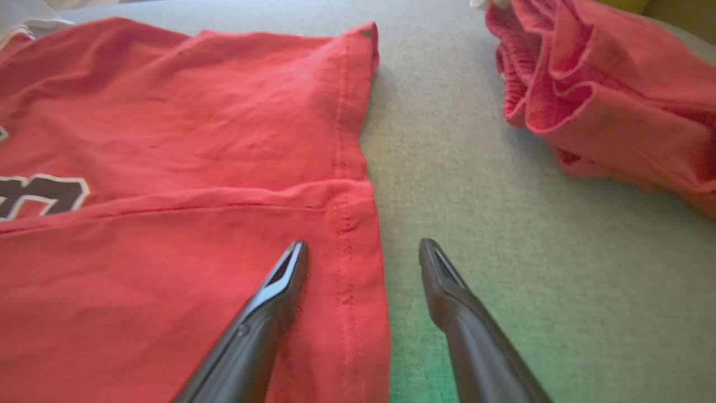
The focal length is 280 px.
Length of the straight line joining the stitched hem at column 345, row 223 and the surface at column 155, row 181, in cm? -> ~8.9cm
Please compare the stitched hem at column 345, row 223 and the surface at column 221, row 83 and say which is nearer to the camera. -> the stitched hem at column 345, row 223
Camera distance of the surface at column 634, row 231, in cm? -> ~12.1cm
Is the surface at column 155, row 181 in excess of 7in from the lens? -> nope
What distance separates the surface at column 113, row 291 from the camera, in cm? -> ~9.6cm
